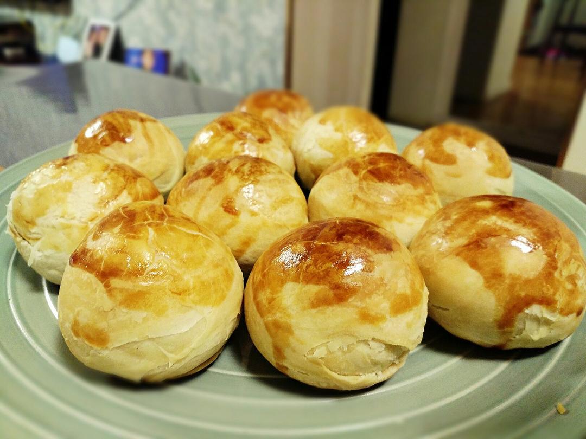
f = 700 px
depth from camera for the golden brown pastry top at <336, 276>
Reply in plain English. That's 210 mm.
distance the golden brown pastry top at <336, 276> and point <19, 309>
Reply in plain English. Best guess: 109 mm.
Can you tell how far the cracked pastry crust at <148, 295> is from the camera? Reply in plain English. Roughly 207 mm.
